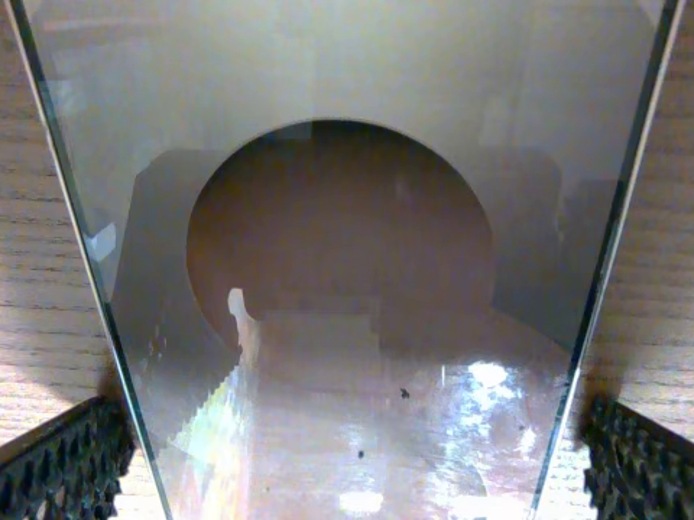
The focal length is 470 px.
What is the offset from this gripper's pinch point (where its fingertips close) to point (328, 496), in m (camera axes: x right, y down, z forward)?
(-0.007, 0.018, 0.008)

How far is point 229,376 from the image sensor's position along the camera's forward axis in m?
0.089

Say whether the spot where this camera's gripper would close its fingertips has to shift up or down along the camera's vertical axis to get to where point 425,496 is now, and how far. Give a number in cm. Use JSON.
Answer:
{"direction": "down", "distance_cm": 1.8}

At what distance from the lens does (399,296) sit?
0.080 metres

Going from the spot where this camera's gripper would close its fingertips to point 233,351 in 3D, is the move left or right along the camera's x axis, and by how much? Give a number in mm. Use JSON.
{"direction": "left", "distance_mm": 24}

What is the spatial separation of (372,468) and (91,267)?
0.219 ft

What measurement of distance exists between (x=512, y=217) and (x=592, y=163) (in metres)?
0.014

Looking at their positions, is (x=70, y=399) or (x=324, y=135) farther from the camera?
(x=70, y=399)

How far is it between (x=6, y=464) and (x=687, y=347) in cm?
11.3

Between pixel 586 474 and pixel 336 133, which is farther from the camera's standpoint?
pixel 586 474

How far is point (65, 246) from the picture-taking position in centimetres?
7.9

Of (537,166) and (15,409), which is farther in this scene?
(15,409)

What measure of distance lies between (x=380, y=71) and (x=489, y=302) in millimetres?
41

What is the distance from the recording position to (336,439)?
0.095 m

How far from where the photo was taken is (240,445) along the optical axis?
9.7 cm

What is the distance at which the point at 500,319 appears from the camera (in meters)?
0.080

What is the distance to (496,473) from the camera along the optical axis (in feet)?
0.318

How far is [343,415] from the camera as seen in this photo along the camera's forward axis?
92mm

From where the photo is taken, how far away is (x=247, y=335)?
0.278 ft

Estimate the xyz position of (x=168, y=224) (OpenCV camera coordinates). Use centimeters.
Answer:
(-2.8, -0.6, 7.6)

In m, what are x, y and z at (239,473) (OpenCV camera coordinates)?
(-0.023, 0.045, 0.100)

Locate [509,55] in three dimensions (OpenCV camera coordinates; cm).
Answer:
(2.2, -2.8, 6.2)

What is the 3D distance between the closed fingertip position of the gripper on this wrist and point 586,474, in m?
0.049

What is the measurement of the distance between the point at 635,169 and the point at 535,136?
1.6 cm

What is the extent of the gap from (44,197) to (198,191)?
0.025 m
